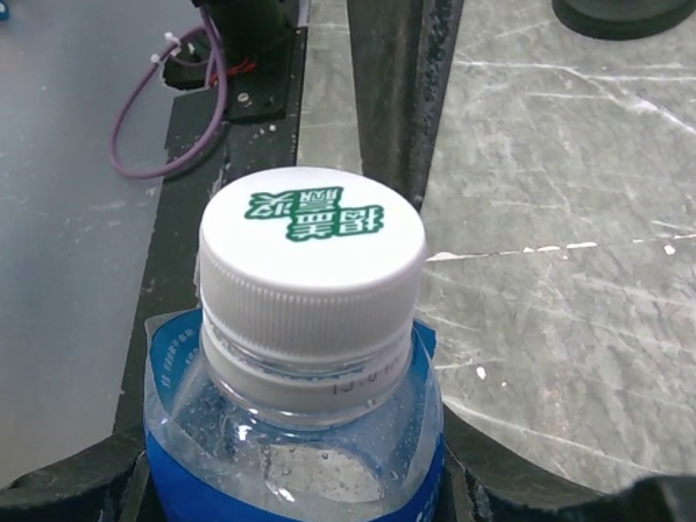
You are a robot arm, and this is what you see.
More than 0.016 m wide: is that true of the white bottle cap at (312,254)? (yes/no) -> Yes
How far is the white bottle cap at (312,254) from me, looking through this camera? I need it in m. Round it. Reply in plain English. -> The image puts the white bottle cap at (312,254) at a depth of 0.06 m.
